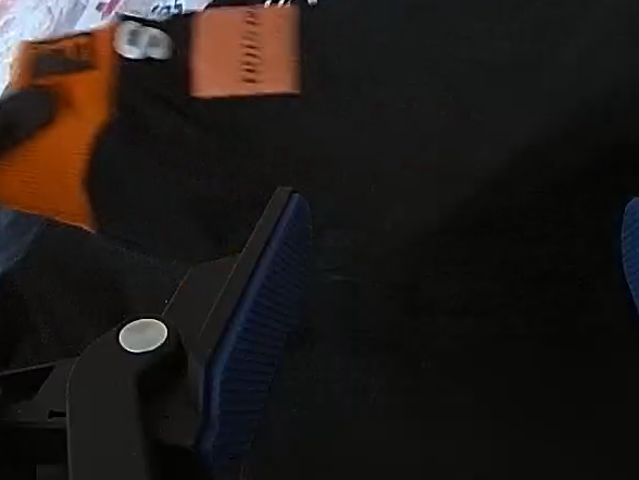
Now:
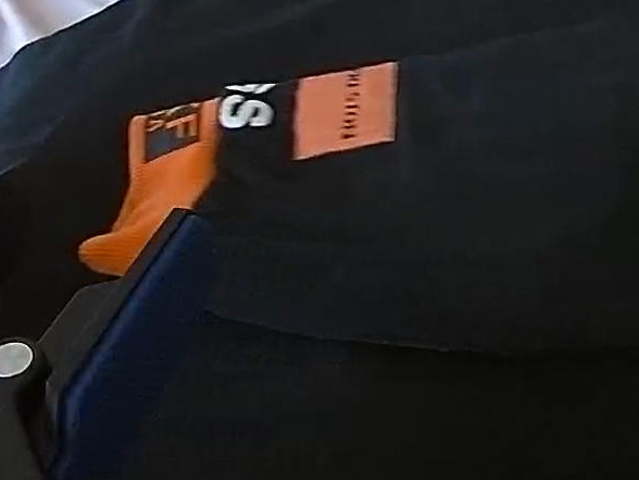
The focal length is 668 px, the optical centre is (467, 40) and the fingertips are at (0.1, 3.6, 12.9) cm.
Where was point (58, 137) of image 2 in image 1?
[44, 234]
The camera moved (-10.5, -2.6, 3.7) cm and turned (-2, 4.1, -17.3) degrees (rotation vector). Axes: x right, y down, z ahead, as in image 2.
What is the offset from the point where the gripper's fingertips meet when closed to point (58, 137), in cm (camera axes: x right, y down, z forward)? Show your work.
Same point in image 1: (44, 234)
Lens distortion: too large to triangulate
Depth ≈ 27.6 cm
Right of the camera ≈ -19.7 cm
Down from the camera ≈ 4.7 cm
From the fingertips = (right, down, depth) - fingertips = (-19.7, 4.7, 27.6) - (0.1, 3.6, 12.9) = (-19.8, 1.1, 14.7) cm
Is that point where the fingertips would close? no
